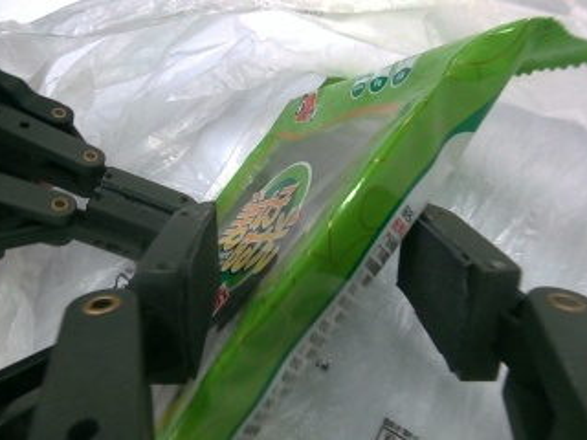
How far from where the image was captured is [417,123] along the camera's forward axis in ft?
0.254

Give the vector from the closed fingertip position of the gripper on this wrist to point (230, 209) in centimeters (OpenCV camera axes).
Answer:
(-3.0, -1.0, 3.4)

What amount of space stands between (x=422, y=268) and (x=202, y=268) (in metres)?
0.047

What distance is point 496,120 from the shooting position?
149mm

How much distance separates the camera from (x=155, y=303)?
2.75 inches

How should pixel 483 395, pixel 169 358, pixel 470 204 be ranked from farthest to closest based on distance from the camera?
pixel 470 204
pixel 483 395
pixel 169 358

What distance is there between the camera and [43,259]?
7.90 inches

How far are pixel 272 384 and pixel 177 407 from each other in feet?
0.070

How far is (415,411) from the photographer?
4.89 inches

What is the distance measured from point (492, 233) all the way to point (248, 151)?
10.6cm

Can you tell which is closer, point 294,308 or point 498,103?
point 294,308

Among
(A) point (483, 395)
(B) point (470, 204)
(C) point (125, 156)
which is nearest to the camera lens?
(A) point (483, 395)

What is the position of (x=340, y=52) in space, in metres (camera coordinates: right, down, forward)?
(0.022, -0.078, 0.185)

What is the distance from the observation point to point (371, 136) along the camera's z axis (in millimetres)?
87

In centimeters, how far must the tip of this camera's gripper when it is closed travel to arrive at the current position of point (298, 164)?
2.5

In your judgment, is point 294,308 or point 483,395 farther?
point 483,395

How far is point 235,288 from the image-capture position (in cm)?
9.2

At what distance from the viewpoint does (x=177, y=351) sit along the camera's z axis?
0.238ft

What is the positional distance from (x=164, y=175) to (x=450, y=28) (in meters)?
0.145

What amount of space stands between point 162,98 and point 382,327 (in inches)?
6.08

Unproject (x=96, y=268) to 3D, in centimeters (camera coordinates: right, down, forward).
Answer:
(-9.5, 2.4, 19.0)

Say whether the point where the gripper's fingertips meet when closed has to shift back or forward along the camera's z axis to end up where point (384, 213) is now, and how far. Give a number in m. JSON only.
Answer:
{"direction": "back", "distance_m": 0.034}

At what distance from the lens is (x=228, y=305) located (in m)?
0.090

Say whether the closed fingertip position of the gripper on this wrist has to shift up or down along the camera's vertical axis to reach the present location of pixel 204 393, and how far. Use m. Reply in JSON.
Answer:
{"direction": "down", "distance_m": 0.028}

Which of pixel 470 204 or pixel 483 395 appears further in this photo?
pixel 470 204

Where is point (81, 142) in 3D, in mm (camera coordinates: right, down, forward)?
(-78, -29, 145)

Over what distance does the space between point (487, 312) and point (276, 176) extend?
3.04 inches
